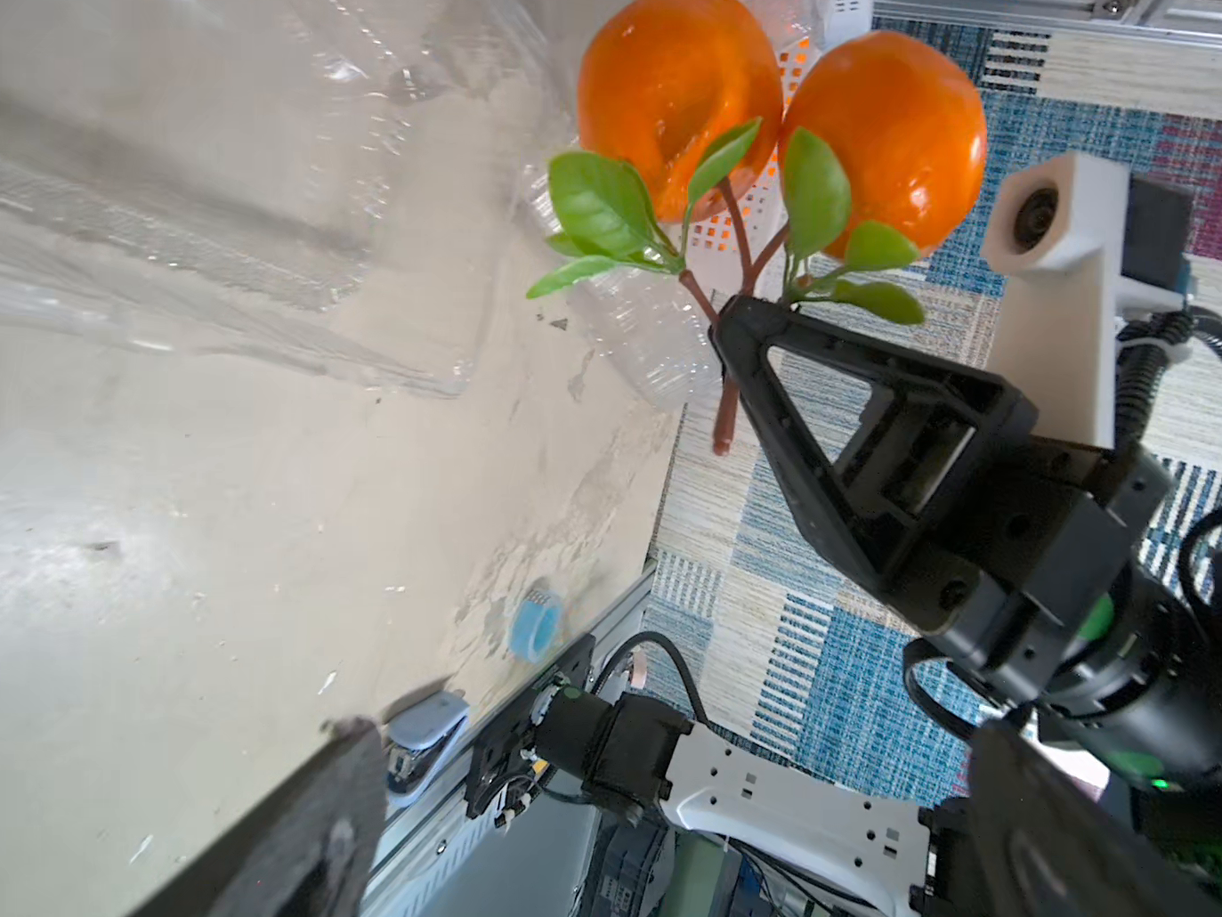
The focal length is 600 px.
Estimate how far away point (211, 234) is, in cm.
18.9
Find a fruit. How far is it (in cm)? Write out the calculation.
Location: (676, 70)
Opposite edges: (625, 160), (757, 21)
Size in pixels = √((757 - 625)² + (160 - 21)²) = 192 px
Physical size ≈ 5.8 cm
Distance = focal length · physical size / size in pixels = 600 · 5.8 / 192 = 18.1 cm
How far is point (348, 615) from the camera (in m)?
0.291
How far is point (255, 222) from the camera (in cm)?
20.1
